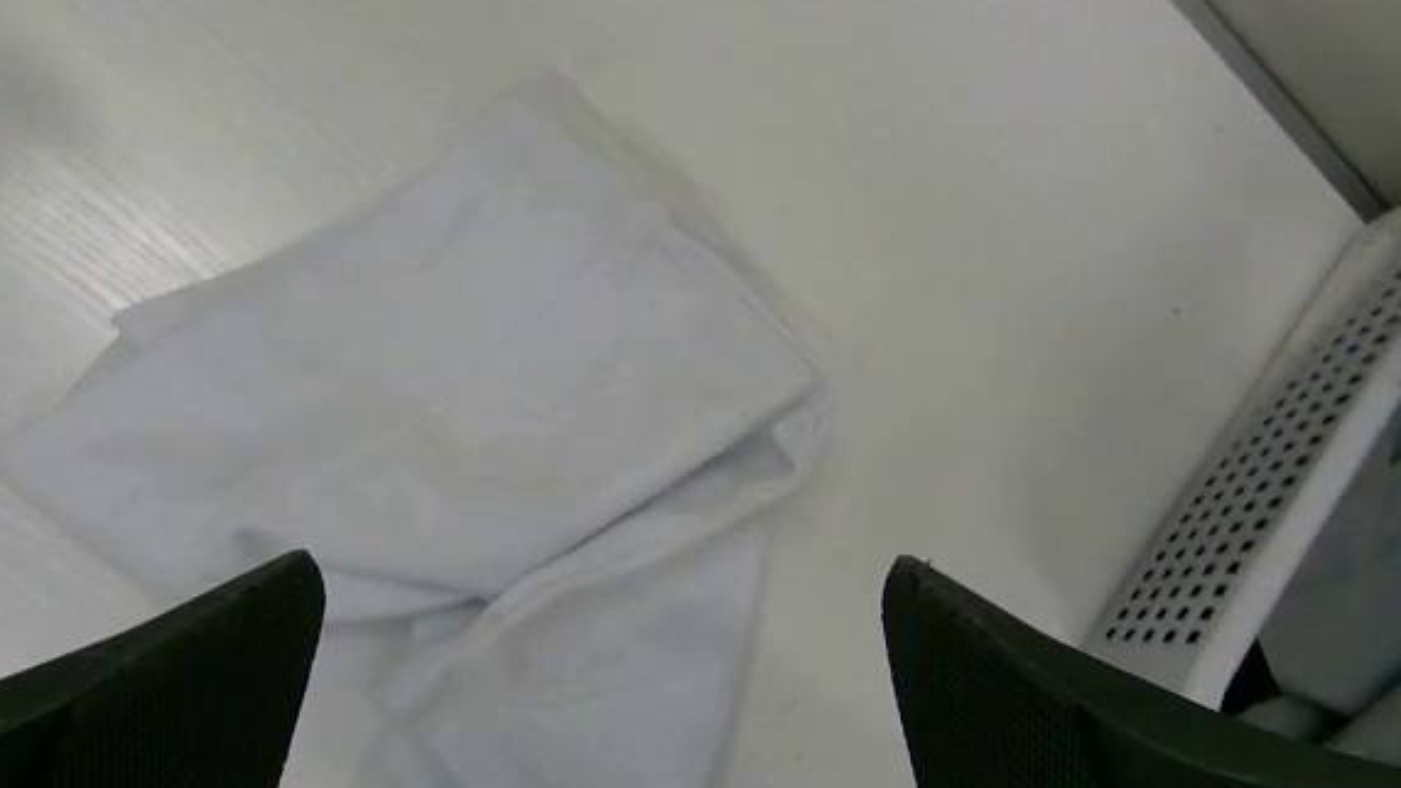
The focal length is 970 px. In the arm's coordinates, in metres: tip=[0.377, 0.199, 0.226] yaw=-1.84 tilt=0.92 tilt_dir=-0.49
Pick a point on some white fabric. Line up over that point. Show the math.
White fabric: at (514, 401)
Going straight down, the gripper lands at: (469, 509)
Gap right in the picture ≈ 0.016 m
Gap up in the picture ≈ 0.040 m
Picture right, in the arm's axes = (cos(yaw), sin(yaw)) = (cos(-1.84), sin(-1.84)) = (-0.266, -0.964)
Picture up, in the arm's axes = (-sin(yaw), cos(yaw)) = (0.964, -0.266)
Move = gap right × picture right + gap up × picture up = 0.016 × (-0.266, -0.964) + 0.040 × (0.964, -0.266) = (0.034, -0.026) m
Target = tip + move = (0.377, 0.199) + (0.034, -0.026) = (0.411, 0.173) m
Length of the move = √(0.034² + (-0.026)²) = 0.043 m
Already lined up (within 0.02 m)? 0.043 ≥ 0.02, so no
